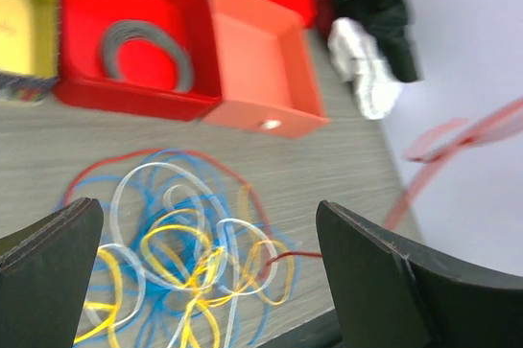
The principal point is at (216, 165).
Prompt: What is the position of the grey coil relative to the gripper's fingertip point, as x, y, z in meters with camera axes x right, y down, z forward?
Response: -0.107, -0.180, 0.303

